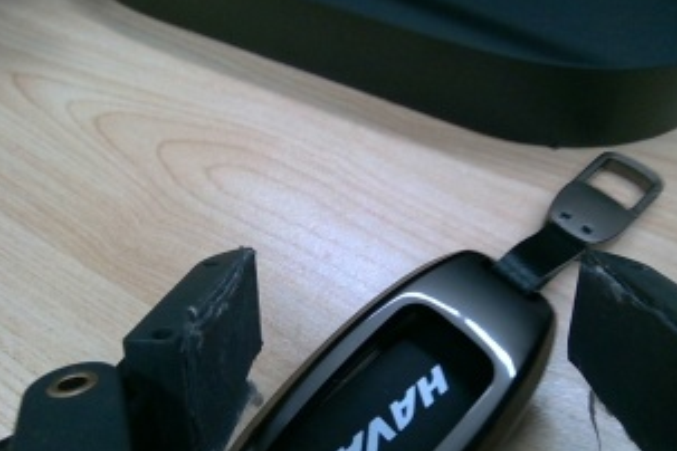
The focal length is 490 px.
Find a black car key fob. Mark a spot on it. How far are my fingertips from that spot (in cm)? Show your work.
Where the fingertips would meet: pixel (413, 291), depth ≈ 11.2 cm
Black car key fob: pixel (380, 427), depth ≈ 9.2 cm
Ahead = object depth - fingertip depth = 9.2 - 11.2 = -2.0 cm
Right of the fingertips ≈ -0.8 cm
Down from the fingertips ≈ 2.5 cm
Straight-line distance = √(ahead² + right² + down²) = √((-2.0)² + (-0.8)² + 2.5²) = 3.3 cm
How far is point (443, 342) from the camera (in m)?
0.100
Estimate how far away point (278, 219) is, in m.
0.144
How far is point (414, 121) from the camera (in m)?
0.167
